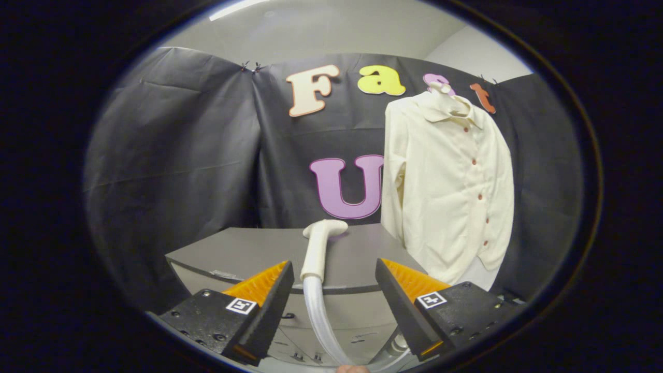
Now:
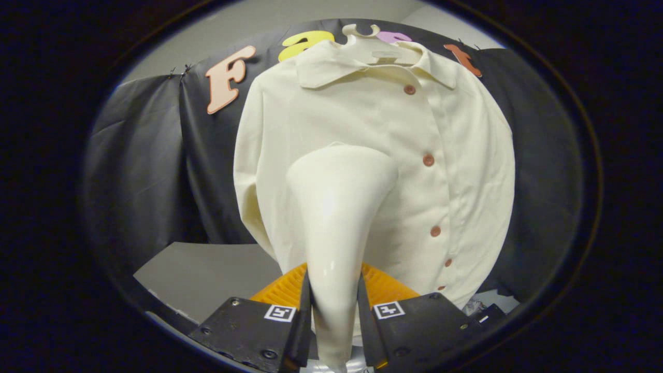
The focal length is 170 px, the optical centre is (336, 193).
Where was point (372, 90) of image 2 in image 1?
[453, 128]
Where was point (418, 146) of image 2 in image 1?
[470, 155]
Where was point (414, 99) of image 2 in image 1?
[468, 134]
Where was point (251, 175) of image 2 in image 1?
[403, 157]
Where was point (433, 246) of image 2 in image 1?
[479, 204]
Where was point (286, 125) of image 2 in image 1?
[421, 136]
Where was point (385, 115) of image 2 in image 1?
[458, 140]
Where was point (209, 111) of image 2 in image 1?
[291, 113]
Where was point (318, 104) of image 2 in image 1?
[434, 130]
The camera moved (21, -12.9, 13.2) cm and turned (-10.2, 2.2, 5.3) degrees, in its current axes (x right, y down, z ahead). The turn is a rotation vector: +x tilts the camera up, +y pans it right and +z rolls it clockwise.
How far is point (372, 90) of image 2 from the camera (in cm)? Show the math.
In image 1: (453, 128)
Lens distortion: too large to triangulate
Depth: about 14.7 cm
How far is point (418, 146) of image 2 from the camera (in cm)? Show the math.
In image 1: (470, 155)
Lens distortion: too large to triangulate
Depth: about 15.6 cm
